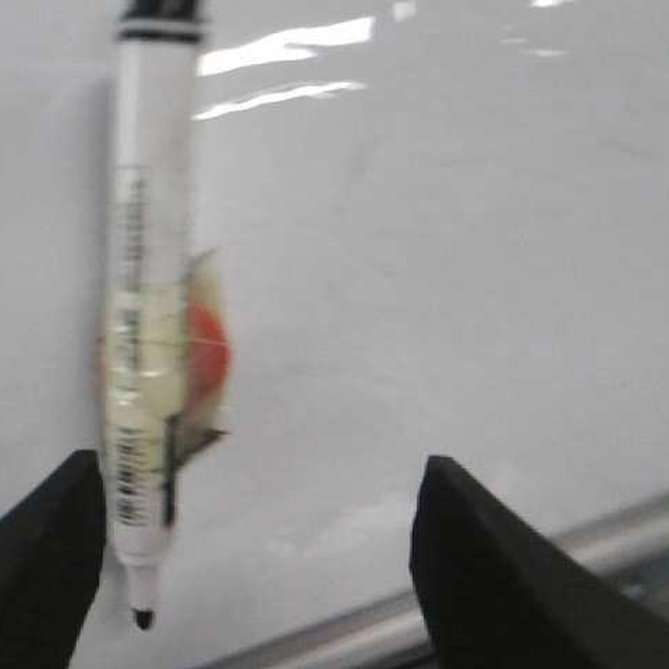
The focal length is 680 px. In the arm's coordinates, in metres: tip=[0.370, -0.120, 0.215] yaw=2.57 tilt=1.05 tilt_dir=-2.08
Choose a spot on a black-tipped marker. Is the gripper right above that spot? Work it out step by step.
Black-tipped marker: pixel (142, 616)
Where the gripper would land: (283, 662)
Gap right in the image ≈ -0.034 m
Gap up in the image ≈ 0.002 m
Image right, in the arm's axes = (cos(yaw), sin(yaw)) = (cos(2.57), sin(2.57)) = (-0.841, 0.541)
Image up, in the arm's axes = (-sin(yaw), cos(yaw)) = (-0.541, -0.841)
Move = gap right · image right + gap up · image up = -0.034 · (-0.841, 0.541) + 0.002 · (-0.541, -0.841) = (0.028, -0.020) m
Target = tip + move = (0.370, -0.120) + (0.028, -0.020) = (0.398, -0.140) m
Distance to move = √(0.028² + (-0.020)²) = 0.034 m
Lined up (within 0.02 m)? 0.034 ≥ 0.02, so no
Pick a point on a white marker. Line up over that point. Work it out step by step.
White marker: pixel (158, 35)
Where the gripper would land: (283, 662)
Gap right in the image ≈ -0.018 m
Gap up in the image ≈ 0.075 m
Image right, in the arm's axes = (cos(yaw), sin(yaw)) = (cos(2.57), sin(2.57)) = (-0.841, 0.541)
Image up, in the arm's axes = (-sin(yaw), cos(yaw)) = (-0.541, -0.841)
Move = gap right · image right + gap up · image up = -0.018 · (-0.841, 0.541) + 0.075 · (-0.541, -0.841) = (-0.025, -0.073) m
Target = tip + move = (0.370, -0.120) + (-0.025, -0.073) = (0.345, -0.193) m
Distance to move = √((-0.025)² + (-0.073)²) = 0.077 m
Lined up already (within 0.02 m)? 0.077 ≥ 0.02, so no
